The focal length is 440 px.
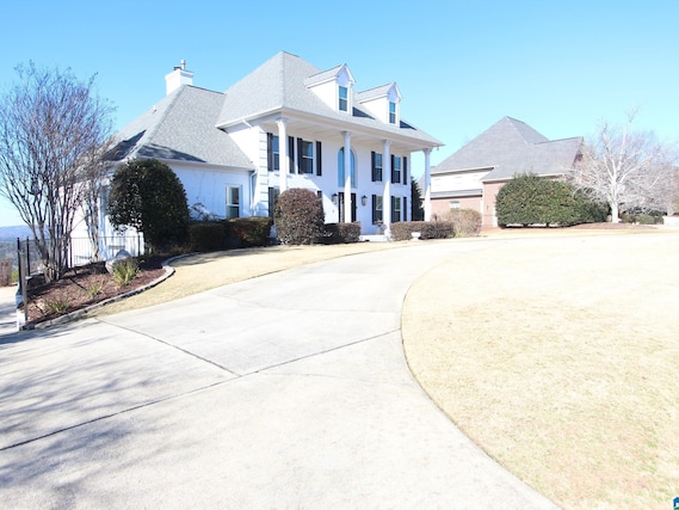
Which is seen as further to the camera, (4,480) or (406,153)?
(406,153)

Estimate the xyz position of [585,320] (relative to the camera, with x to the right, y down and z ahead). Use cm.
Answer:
(317, 85, 574)

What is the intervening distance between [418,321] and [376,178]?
71.4 ft

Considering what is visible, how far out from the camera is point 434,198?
43257 mm

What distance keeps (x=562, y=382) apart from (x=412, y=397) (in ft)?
4.52

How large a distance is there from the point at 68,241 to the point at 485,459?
46.1ft

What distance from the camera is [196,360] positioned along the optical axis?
16.7ft

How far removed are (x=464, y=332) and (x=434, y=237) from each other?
1753 cm

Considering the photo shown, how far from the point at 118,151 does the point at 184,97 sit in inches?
287

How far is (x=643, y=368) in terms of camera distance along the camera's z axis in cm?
425

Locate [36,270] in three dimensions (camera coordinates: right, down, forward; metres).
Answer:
(-11.51, 0.58, 16.23)

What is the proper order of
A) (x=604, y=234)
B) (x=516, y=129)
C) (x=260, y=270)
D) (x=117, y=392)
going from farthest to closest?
(x=516, y=129), (x=604, y=234), (x=260, y=270), (x=117, y=392)

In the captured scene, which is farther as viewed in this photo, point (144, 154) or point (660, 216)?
point (660, 216)

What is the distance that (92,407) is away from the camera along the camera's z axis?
388 cm

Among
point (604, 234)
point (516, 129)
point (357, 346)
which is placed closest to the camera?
point (357, 346)

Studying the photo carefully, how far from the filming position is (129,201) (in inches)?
575

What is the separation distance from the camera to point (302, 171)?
910 inches

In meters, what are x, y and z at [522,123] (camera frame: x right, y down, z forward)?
(18.08, -13.04, 43.97)

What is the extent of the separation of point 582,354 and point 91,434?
4696mm

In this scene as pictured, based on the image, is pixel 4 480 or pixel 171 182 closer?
pixel 4 480

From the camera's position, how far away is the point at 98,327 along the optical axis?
7349 millimetres

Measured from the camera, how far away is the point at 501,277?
9.02 meters

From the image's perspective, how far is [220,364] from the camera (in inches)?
192
